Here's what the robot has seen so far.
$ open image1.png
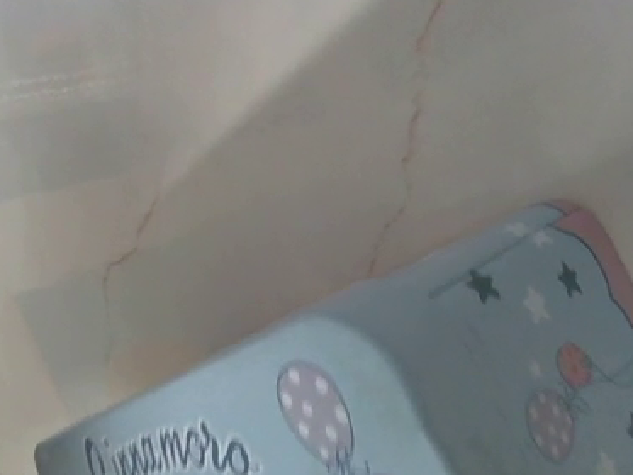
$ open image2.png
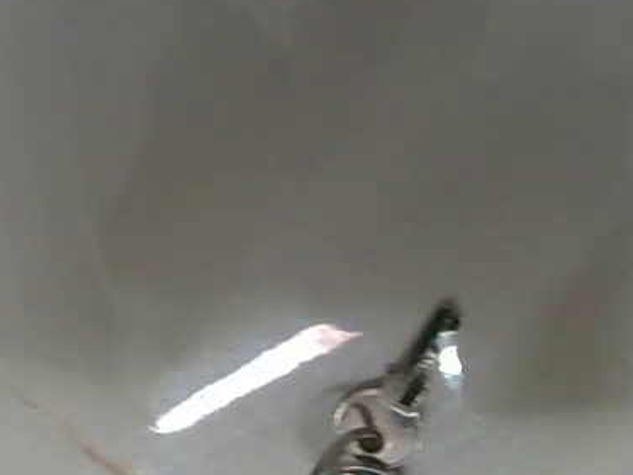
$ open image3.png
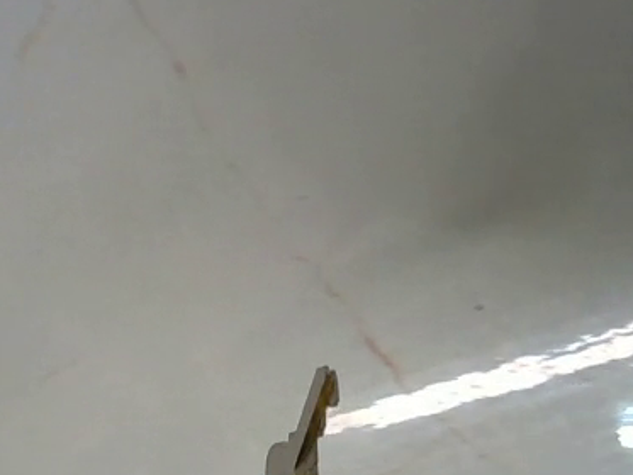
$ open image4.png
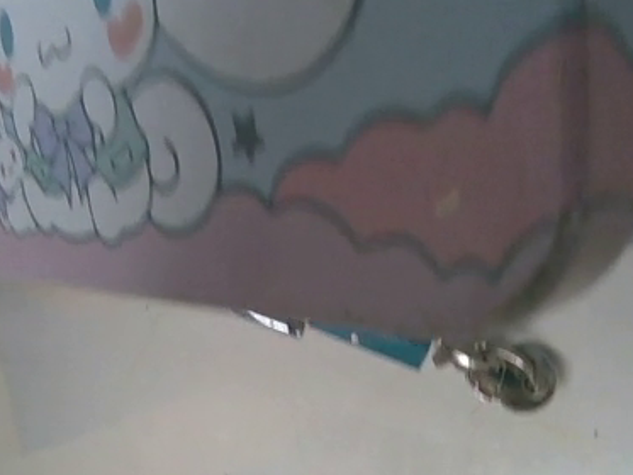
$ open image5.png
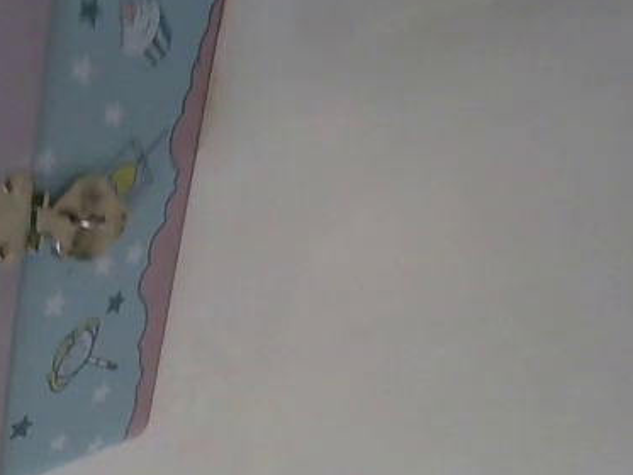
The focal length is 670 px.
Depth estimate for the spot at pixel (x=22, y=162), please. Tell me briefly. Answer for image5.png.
Around 151 mm.
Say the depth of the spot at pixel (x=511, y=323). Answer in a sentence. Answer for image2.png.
I'd estimate 100 mm.
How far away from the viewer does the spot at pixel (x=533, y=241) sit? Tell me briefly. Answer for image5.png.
Around 154 mm.
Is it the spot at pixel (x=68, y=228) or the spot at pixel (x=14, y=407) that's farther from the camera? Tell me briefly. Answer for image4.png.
Looks like the spot at pixel (x=14, y=407).
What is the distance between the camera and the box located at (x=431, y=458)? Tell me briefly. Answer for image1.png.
87 mm, roughly.
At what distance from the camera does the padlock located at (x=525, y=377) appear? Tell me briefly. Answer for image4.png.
Depth: 140 mm.
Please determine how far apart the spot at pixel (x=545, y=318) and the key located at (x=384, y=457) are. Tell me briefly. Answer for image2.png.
Looks like 35 mm.
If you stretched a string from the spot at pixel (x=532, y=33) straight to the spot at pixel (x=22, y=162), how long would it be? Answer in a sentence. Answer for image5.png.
It's about 118 mm.
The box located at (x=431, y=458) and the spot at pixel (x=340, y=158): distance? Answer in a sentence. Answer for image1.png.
I'd say 110 mm.
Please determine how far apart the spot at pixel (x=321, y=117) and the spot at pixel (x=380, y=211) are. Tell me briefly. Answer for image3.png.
About 22 mm, straight-line.
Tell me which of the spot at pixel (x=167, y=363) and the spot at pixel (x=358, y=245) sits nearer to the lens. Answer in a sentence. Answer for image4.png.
That's the spot at pixel (x=358, y=245).
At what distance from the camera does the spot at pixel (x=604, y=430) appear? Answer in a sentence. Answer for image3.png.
I'd estimate 132 mm.
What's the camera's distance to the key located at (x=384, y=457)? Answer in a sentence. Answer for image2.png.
It's 110 mm away.
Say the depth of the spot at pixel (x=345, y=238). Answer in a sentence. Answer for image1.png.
I'd estimate 191 mm.
